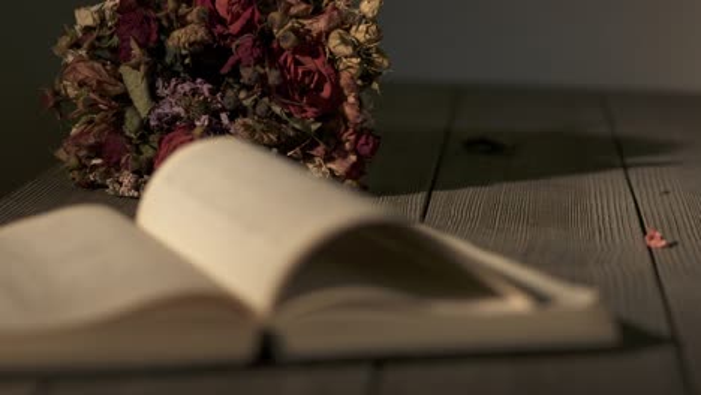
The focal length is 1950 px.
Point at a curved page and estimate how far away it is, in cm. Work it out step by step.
Position in the image: (244, 216)
Opposite edges: (143, 201), (388, 219)
Apparent size = √((388 - 143)² + (219 - 201)²) = 246 px
Actual size ≈ 11.0 cm
Depth = focal length × actual size / apparent size = 1950 × 11.0 / 246 = 87.2 cm
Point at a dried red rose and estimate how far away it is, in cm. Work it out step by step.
Position in the image: (307, 81)
Opposite edges: (294, 48), (319, 115)
Apparent size = √((319 - 294)² + (115 - 48)²) = 72 px
Actual size ≈ 4.2 cm
Depth = focal length × actual size / apparent size = 1950 × 4.2 / 72 = 113.8 cm
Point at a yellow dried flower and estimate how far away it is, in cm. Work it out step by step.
Position in the image: (190, 38)
Opposite edges: (168, 41), (210, 35)
Apparent size = √((210 - 168)² + (41 - 35)²) = 42 px
Actual size ≈ 2.4 cm
Depth = focal length × actual size / apparent size = 1950 × 2.4 / 42 = 111.4 cm
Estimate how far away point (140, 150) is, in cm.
116.2
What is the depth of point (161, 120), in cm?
114.3
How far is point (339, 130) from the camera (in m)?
1.141
